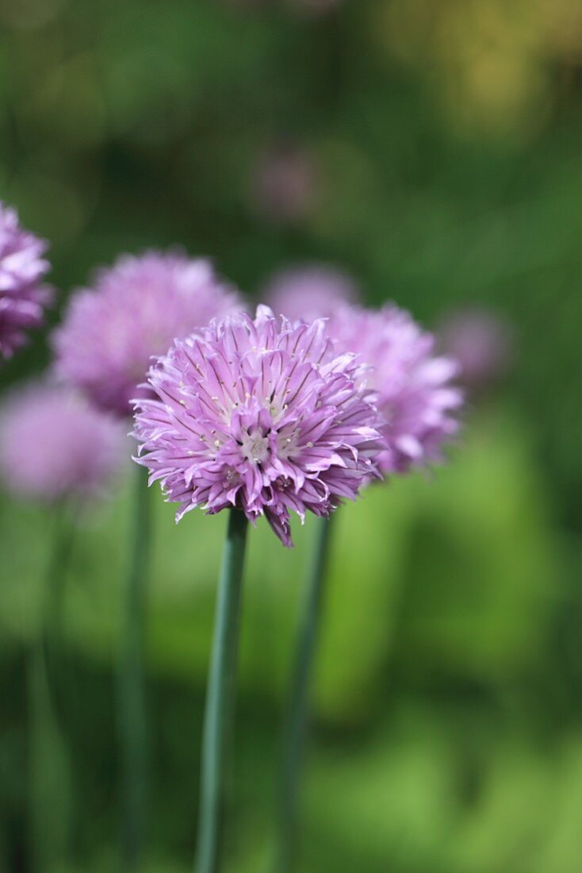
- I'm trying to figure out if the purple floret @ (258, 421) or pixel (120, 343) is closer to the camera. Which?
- the purple floret @ (258, 421)
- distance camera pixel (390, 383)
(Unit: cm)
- roughly 25.4 centimetres
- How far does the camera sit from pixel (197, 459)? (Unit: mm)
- roughly 207 millimetres
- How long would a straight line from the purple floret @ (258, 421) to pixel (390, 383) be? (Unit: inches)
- roughly 2.0 inches
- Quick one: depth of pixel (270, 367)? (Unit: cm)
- roughly 20.7 centimetres
